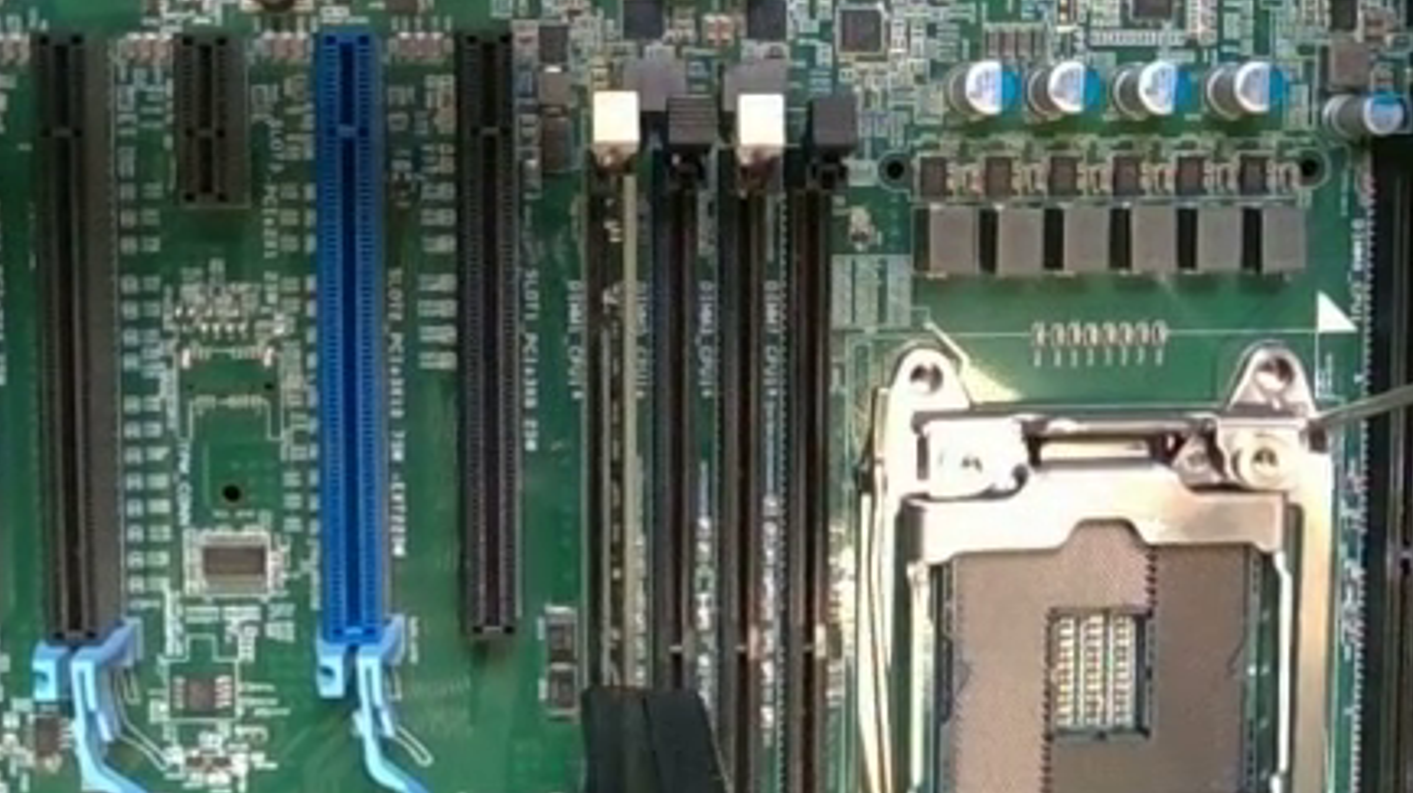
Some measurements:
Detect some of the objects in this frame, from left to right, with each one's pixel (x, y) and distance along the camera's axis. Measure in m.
black expansion slot: [70, 70]; 0.188 m
black expansion slot: [210, 96]; 0.190 m
black expansion slot: [484, 66]; 0.192 m
cylindrical capacitor: [1143, 89]; 0.193 m
cylindrical capacitor: [1244, 89]; 0.193 m

